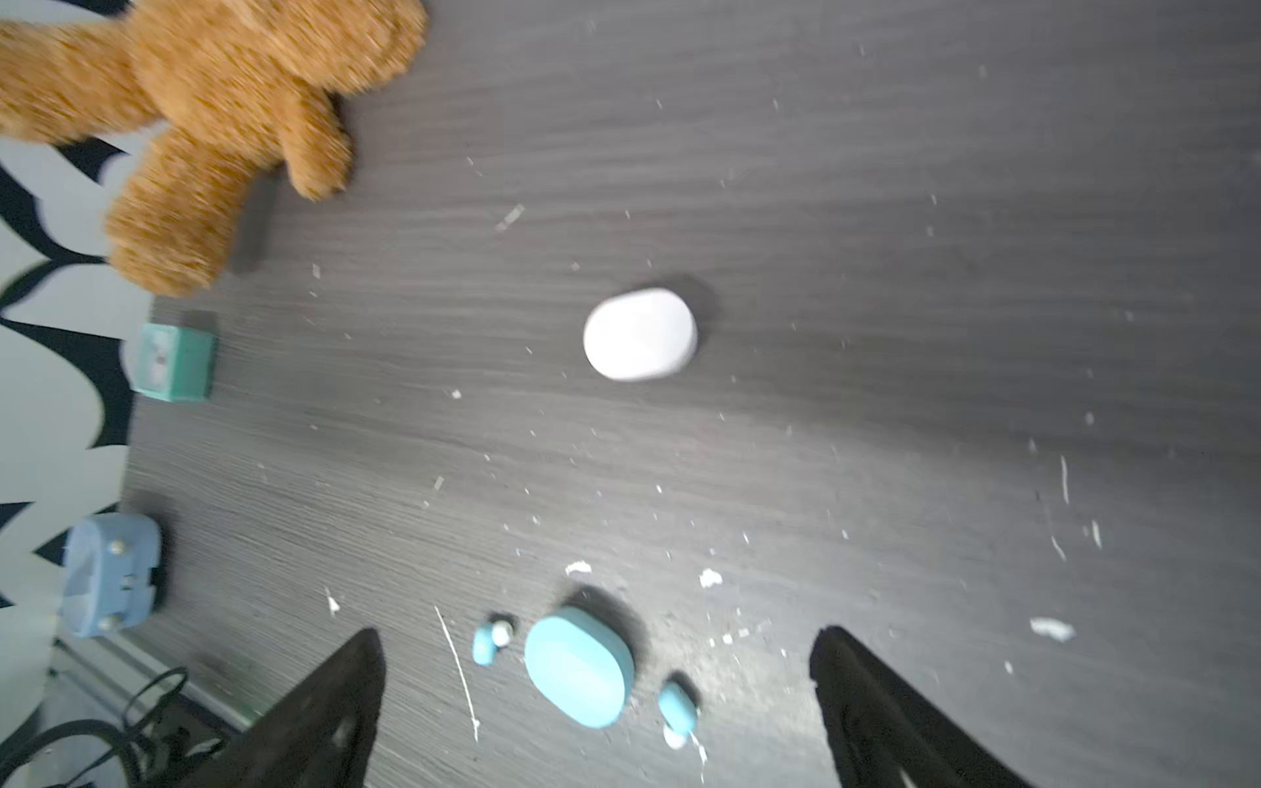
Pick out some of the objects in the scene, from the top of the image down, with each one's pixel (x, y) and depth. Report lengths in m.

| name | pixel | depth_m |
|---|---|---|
| brown teddy bear | [243, 88] | 0.323 |
| white oval object | [650, 333] | 0.226 |
| teal box | [175, 363] | 0.382 |
| light blue plastic device | [110, 559] | 0.370 |
| light blue oval object | [484, 649] | 0.262 |
| light blue oval object | [574, 659] | 0.226 |
| light blue oval object | [679, 712] | 0.218 |

